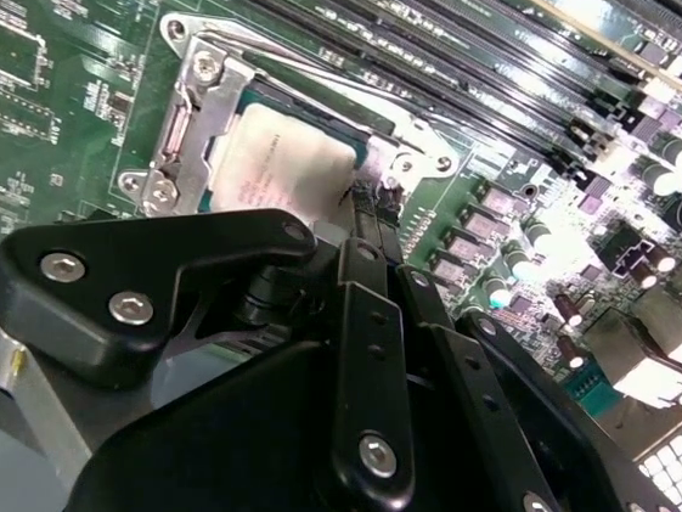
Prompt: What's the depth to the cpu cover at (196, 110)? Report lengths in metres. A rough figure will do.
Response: 0.15 m

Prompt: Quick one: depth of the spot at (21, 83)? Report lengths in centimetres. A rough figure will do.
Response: 15 cm

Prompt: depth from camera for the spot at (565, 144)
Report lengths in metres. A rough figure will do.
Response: 0.15 m

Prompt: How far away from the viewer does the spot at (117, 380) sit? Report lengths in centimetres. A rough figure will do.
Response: 7 cm

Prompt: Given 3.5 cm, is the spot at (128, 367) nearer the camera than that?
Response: nope

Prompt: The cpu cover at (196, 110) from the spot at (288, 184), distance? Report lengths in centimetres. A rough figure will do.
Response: 4 cm

